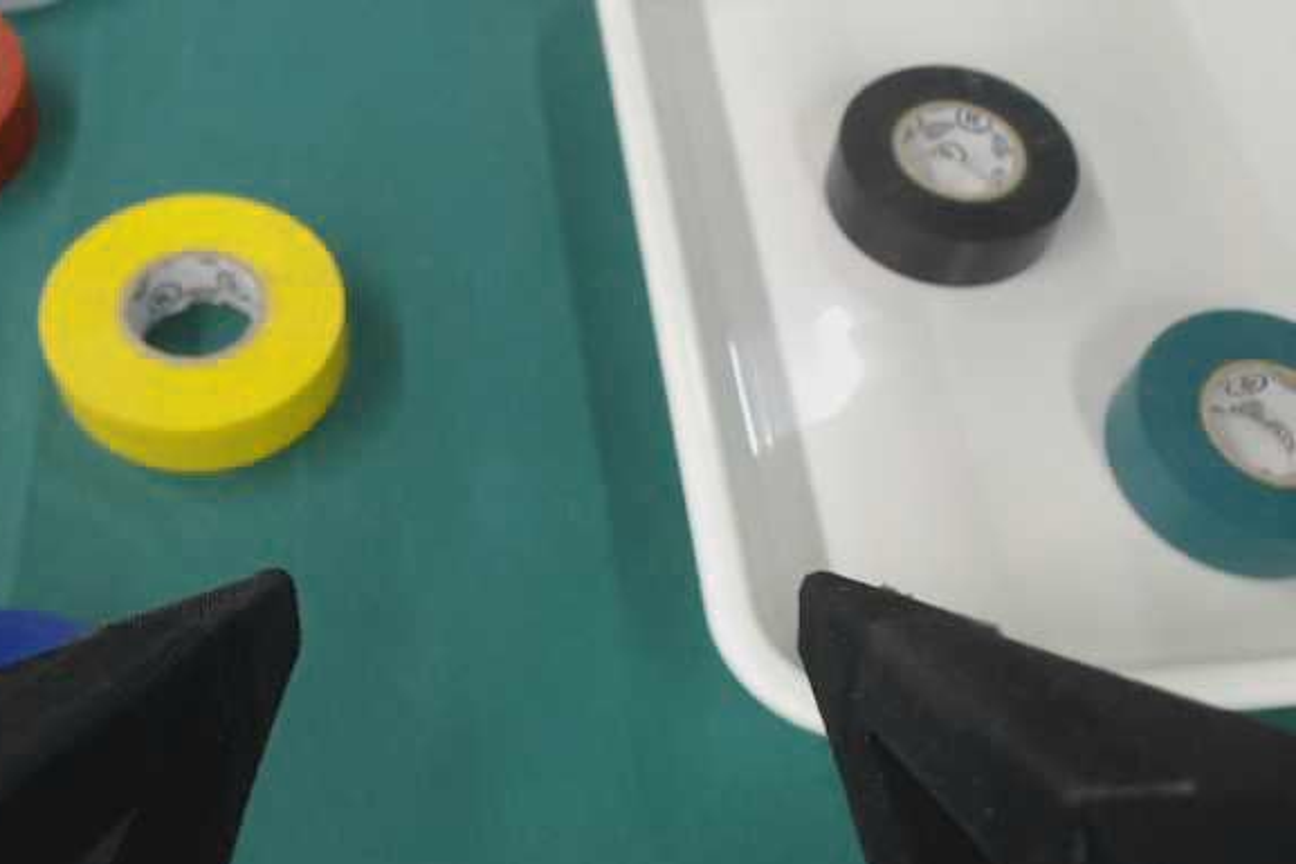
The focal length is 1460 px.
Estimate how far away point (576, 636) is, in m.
0.343
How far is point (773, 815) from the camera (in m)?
0.325
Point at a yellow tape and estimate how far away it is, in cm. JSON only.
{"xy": [205, 414], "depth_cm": 34.3}
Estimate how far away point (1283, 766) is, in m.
0.092
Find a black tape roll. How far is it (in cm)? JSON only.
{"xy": [953, 169], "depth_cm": 40.9}
